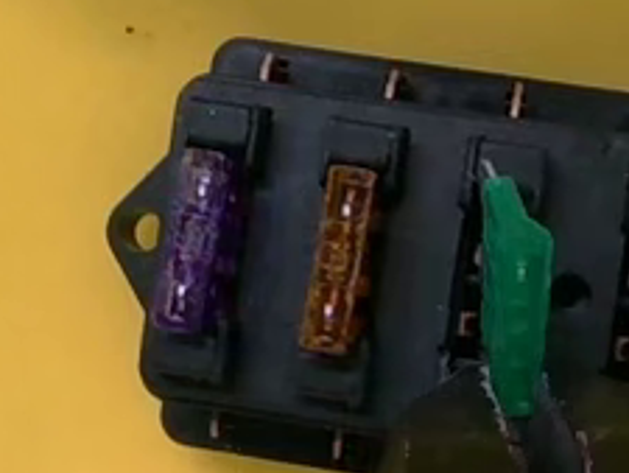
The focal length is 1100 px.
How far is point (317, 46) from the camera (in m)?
0.138
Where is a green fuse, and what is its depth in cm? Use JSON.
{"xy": [518, 250], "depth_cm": 10.2}
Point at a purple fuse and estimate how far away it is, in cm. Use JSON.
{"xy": [202, 239], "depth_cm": 11.3}
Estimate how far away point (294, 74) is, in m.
0.126
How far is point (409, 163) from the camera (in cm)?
11.6
